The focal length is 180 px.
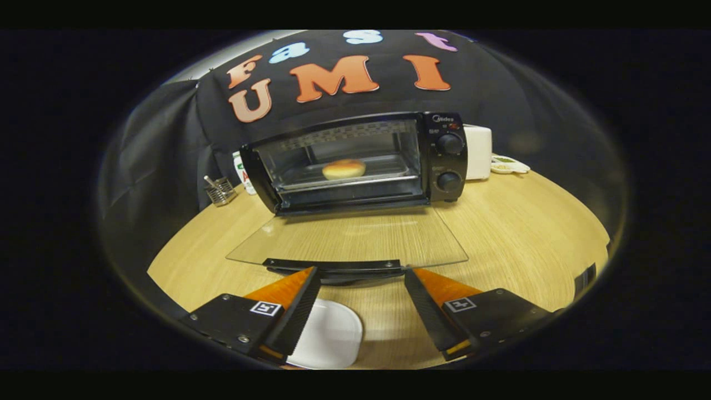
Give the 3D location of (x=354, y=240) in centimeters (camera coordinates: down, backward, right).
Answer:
(5.8, -27.5, -0.8)

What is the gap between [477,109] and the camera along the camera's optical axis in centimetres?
62.6

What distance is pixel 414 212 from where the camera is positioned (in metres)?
0.312

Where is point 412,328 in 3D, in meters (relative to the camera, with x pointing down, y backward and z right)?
(0.133, -0.131, 0.051)

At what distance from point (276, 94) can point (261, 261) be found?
0.916 meters

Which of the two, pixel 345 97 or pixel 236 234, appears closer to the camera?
pixel 236 234

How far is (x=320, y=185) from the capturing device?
318 millimetres

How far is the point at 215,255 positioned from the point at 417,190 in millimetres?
436

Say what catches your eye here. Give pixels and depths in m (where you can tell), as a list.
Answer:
- small dish (508, 164): 0.391 m
- wire holder (220, 190)
- table (527, 239)
- round golden bun (344, 169)
- dark handle (333, 265): 0.191 m
- white appliance (479, 151): 0.312 m

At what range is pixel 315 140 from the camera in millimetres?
255

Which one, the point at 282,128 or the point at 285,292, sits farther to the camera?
the point at 282,128

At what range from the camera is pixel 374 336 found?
0.131 m

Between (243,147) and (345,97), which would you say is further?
(345,97)

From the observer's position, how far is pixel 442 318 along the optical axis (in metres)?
0.066

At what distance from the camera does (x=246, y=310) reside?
63 millimetres

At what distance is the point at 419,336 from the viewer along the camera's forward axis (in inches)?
4.74

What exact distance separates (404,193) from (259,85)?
996 millimetres
